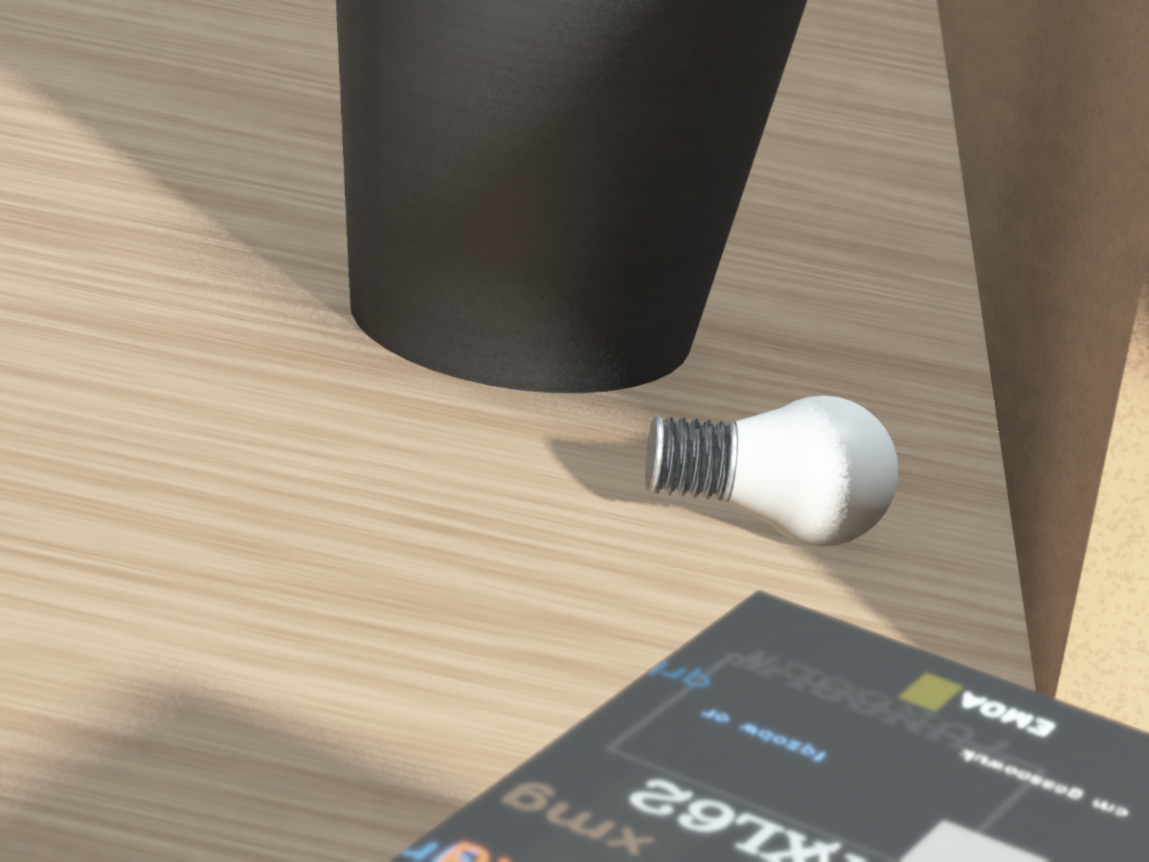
[INFO] depth of the bulb at (x=784, y=466): 22 in.
[INFO] depth of pixel (x=628, y=24): 22 in.
[INFO] depth of pixel (x=1146, y=3): 20 in.
[INFO] depth of pixel (x=1036, y=634): 21 in.
[INFO] depth of pixel (x=357, y=450): 22 in.
